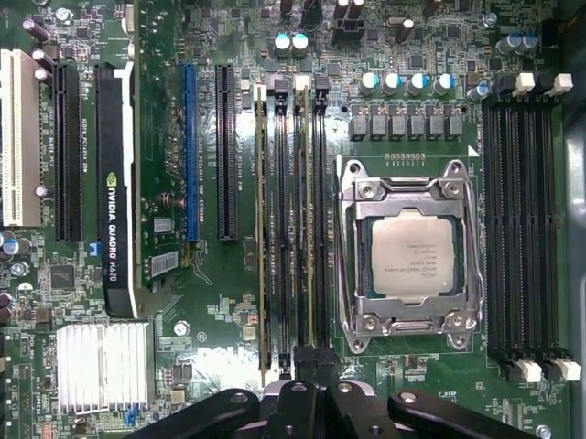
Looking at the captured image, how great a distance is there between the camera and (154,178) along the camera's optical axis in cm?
13.4

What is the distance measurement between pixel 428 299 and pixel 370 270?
34 millimetres

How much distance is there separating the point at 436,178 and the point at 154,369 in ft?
0.590

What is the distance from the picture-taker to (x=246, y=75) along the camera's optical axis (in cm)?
19.4

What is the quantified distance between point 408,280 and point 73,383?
0.177m

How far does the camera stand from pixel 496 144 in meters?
0.195

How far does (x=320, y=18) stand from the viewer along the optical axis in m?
0.186

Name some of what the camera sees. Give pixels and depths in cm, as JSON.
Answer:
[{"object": "processor", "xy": [409, 256], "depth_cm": 18.9}, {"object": "finned silver heat sink", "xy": [103, 365], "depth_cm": 17.9}, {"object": "graphics card", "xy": [113, 184], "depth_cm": 12.2}]

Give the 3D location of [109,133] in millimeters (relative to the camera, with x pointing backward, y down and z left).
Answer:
(-122, -31, 61)

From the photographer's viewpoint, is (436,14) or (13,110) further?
(436,14)

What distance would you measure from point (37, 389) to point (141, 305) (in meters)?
0.113

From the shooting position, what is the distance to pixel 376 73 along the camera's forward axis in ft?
0.645

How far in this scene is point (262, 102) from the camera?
0.580 feet

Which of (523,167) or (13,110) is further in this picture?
(523,167)

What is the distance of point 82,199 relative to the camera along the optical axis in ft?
0.621

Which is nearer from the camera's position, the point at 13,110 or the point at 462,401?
the point at 13,110

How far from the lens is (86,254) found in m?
0.189

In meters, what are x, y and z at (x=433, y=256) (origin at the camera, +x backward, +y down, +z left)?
(-0.189, 0.017, -0.074)
